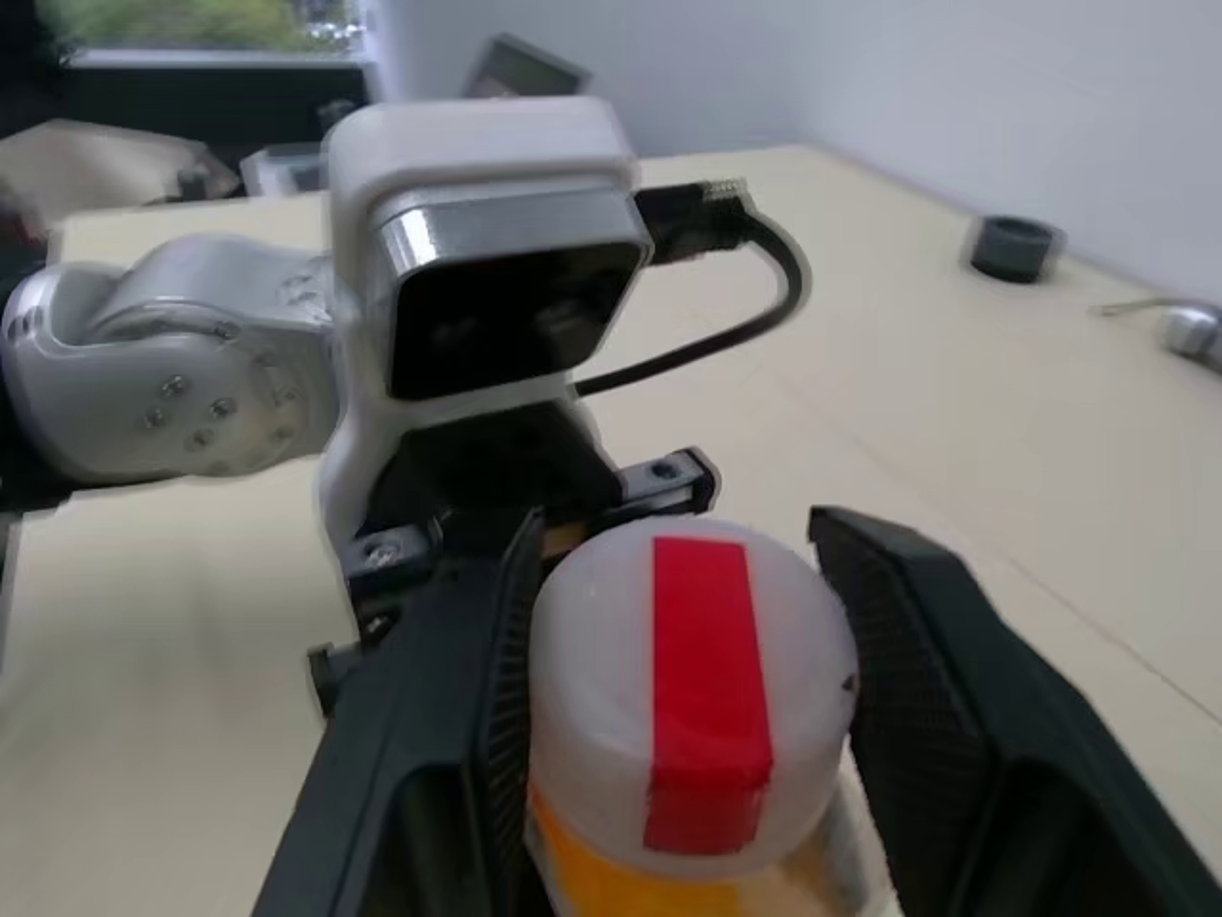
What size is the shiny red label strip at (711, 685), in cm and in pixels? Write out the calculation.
Physical size ≈ 3.3 cm
Edge pixels: (706, 855), (716, 542)
Size in pixels = √((716 − 706)² + (855 − 542)²) = 313 px
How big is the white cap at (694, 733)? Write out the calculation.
Physical size ≈ 3.9 cm
Edge pixels: (694, 518), (694, 877)
Size in pixels = 877 − 518 = 359 px
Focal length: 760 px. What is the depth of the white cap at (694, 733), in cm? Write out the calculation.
Depth = focal length × physical size / size in pixels = 760 × 3.9 / 359 = 8.3 cm
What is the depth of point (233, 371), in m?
0.189
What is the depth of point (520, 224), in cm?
10.7
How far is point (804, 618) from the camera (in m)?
0.084
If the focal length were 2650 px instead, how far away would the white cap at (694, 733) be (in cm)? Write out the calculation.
Depth = focal length × physical size / size in pixels = 2650 × 3.9 / 359 = 28.8 cm
